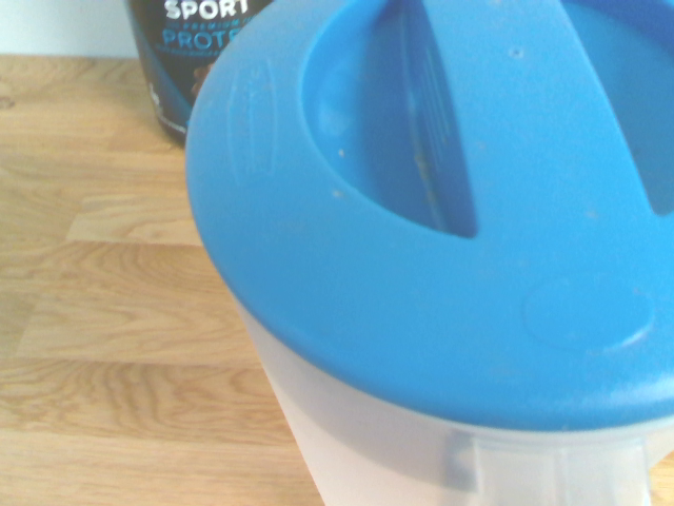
<question>Please compare the point at x=91, y=377 and the point at x=73, y=216 and say which is nearer to the camera.</question>
<answer>The point at x=91, y=377</answer>
<question>In this picture, how far from the camera is the point at x=32, y=70, in inches? No need to be exact. Spell it out.</question>
<answer>Twenty-five inches</answer>
<question>Which is nearer to the camera, would you say: the point at x=134, y=472 or the point at x=159, y=227?</question>
<answer>The point at x=134, y=472</answer>
<question>Does the point at x=20, y=240 sit beyond the 8.4 inches mark from the camera? Yes or no?</question>
<answer>Yes</answer>
<question>How far away does the point at x=66, y=148 sit from the point where this was shot, in inches? No need to be exact. Spell it out.</question>
<answer>Twenty-two inches</answer>
<question>In the actual world, the point at x=20, y=240 is how far from the point at x=159, y=227, in inches? No need to be exact. Spell it out.</question>
<answer>Four inches</answer>
<question>Now find how far the point at x=66, y=148 is from the point at x=32, y=70. Report lengths in inches. No need to be exact. Spell it out.</question>
<answer>Five inches</answer>
